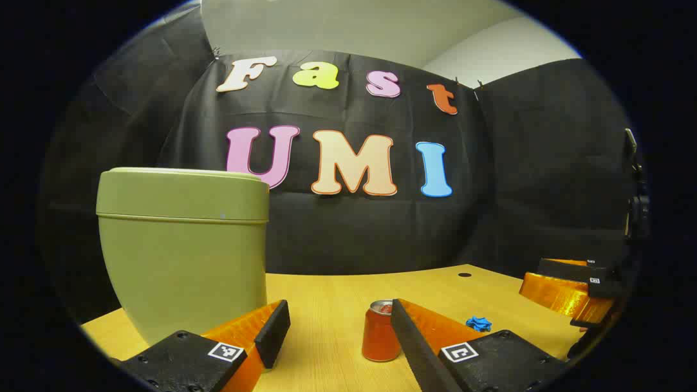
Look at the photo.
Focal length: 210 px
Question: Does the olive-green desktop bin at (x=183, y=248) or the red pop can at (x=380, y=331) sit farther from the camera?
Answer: red pop can

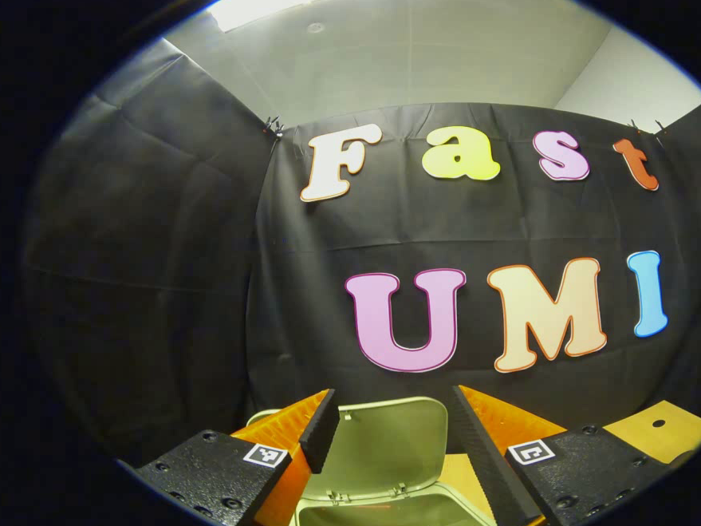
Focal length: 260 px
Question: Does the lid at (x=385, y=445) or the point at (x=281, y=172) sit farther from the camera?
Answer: point at (x=281, y=172)

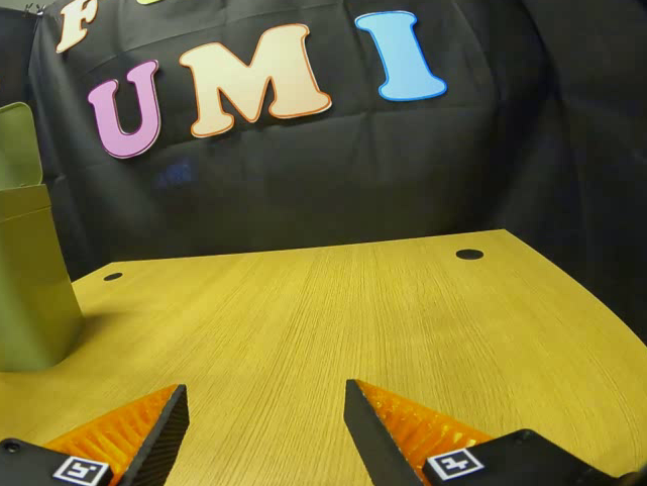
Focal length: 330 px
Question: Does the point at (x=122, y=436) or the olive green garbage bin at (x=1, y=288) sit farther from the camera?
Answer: olive green garbage bin at (x=1, y=288)

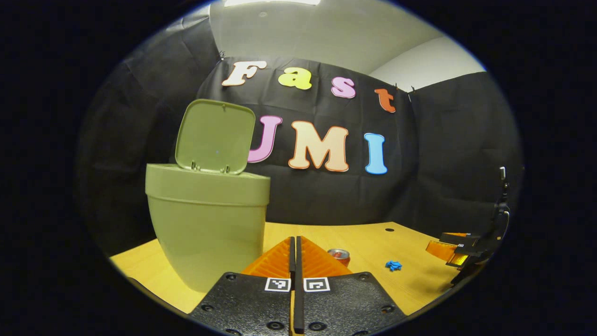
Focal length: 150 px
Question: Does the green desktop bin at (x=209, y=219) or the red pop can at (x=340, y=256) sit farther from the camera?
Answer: red pop can

